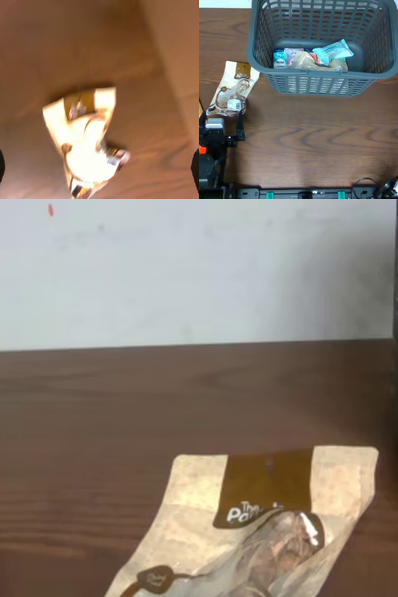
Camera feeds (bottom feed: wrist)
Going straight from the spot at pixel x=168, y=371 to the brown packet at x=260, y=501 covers twenty-six centimetres.
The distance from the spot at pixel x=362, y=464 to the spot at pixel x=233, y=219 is thirty-five centimetres.
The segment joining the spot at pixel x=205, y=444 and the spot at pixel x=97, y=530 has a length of thirteen centimetres.
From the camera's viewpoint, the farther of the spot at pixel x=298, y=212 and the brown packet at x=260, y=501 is the spot at pixel x=298, y=212.
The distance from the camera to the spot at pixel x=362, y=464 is thirty-one centimetres.
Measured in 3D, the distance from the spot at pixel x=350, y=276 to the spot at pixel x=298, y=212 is ten centimetres.
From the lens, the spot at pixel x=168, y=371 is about fifty-seven centimetres away.
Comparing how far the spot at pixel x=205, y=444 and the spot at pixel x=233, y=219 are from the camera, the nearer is the spot at pixel x=205, y=444.
